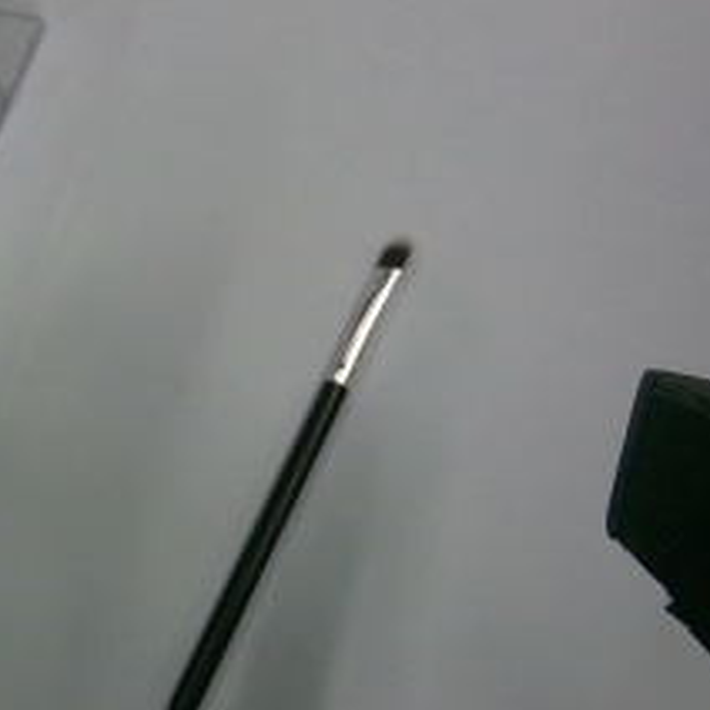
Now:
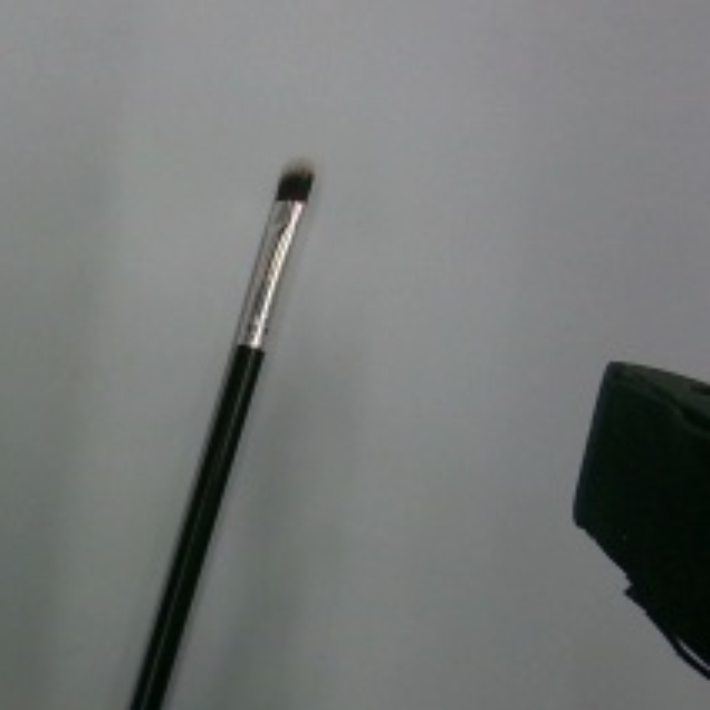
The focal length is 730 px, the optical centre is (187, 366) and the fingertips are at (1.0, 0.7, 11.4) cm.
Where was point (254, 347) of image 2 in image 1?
[340, 384]
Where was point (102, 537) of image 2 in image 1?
[175, 533]
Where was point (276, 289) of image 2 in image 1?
[367, 338]
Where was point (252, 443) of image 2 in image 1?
[326, 468]
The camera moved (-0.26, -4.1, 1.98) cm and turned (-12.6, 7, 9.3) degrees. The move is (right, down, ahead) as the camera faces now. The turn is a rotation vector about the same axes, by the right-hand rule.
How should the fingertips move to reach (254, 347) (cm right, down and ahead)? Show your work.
In image 1: (340, 384)
Lens distortion: small
Corrected for the turn = (340, 384) rotated by (12.6, -7, -9.3) degrees = (239, 205)
Shift in y = 205 - 347 = -142 px
Pixels from centre = 205 - 366 = -161 px
Depth = (focal length * move down - pixels from centre * move ahead) / shift = (730 * (-4.1) - (-161) * 1.98) / (-142) = (-2993 - (-318.78)) / (-142) = -2674.22 / (-142) = 18.8 cm
Right of the camera = (x - centre x) * depth / focal length = (254 - 187) * 18.8 / 730 = 1.7 cm
Down from the camera = (y - centre y) * depth / focal length = (347 - 366) * 18.8 / 730 = -0.5 cm
From the fingertips = (right, down, depth) - fingertips = (1.7, -0.5, 18.8) - (1.0, 0.7, 11.4) = (0.7, -1.2, 7.4) cm
Would the fingertips close on that exact spot? no
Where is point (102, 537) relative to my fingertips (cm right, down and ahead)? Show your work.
In image 1: (175, 533)
Lens distortion: small
Corrected for the turn = (175, 533) rotated by (12.6, -7, -9.3) degrees = (101, 378)
Shift in y = 378 - 537 = -159 px
Pixels from centre = 378 - 366 = 12 px
Depth = (focal length * move down - pixels from centre * move ahead) / shift = (730 * (-4.1) - 12 * 1.98) / (-159) = (-2993 - 23.76) / (-159) = -3016.76 / (-159) = 19.0 cm
Right of the camera = (x - centre x) * depth / focal length = (102 - 187) * 19.0 / 730 = -2.2 cm
Down from the camera = (y - centre y) * depth / focal length = (537 - 366) * 19.0 / 730 = 4.5 cm
From the fingertips = (right, down, depth) - fingertips = (-2.2, 4.5, 19.0) - (1.0, 0.7, 11.4) = (-3.2, 3.8, 7.6) cm
Would the fingertips close on that exact spot? no
